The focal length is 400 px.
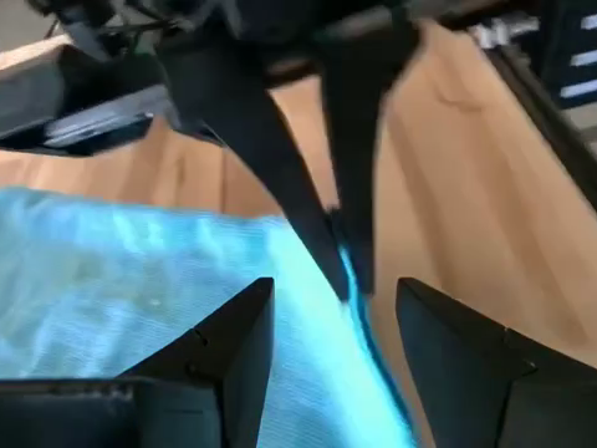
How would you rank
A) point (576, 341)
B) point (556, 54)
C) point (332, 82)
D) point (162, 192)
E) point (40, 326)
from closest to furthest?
point (332, 82)
point (576, 341)
point (40, 326)
point (162, 192)
point (556, 54)

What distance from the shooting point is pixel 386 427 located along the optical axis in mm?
179

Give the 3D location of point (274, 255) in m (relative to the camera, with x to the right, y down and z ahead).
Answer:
(-0.015, 0.020, 0.250)

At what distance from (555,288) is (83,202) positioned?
0.337 metres

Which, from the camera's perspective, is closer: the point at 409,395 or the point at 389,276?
the point at 409,395

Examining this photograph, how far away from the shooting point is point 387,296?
22.1 cm

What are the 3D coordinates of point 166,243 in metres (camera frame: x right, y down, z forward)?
(-0.091, 0.013, 0.279)

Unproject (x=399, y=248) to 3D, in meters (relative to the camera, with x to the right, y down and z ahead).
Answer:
(0.060, 0.014, 0.237)

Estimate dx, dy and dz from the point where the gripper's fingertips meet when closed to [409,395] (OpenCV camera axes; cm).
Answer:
(4.0, 6.0, 7.8)

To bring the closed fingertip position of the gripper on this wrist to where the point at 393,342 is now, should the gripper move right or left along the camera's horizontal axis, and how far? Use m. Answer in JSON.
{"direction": "right", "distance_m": 0.037}

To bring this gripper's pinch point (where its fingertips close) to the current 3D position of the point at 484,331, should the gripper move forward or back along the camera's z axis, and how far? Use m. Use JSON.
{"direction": "back", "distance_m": 0.037}

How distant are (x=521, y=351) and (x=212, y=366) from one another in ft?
0.164

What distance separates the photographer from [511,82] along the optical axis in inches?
11.76

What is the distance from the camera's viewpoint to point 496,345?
67mm

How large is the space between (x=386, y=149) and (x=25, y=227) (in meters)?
0.294

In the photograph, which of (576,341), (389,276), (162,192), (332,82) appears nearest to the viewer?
(332,82)

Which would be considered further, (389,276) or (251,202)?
(251,202)

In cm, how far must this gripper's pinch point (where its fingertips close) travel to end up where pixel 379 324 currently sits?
11.3

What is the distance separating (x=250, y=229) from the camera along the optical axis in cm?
26.4

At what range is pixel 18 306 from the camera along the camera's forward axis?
11.04 inches

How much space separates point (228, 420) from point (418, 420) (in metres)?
0.147

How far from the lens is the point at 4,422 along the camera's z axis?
3.5cm

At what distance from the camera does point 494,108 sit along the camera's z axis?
0.944 ft

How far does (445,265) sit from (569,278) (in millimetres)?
60

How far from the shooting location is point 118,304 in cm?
26.0

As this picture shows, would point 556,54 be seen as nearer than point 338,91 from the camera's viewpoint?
No

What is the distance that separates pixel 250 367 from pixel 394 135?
254 millimetres
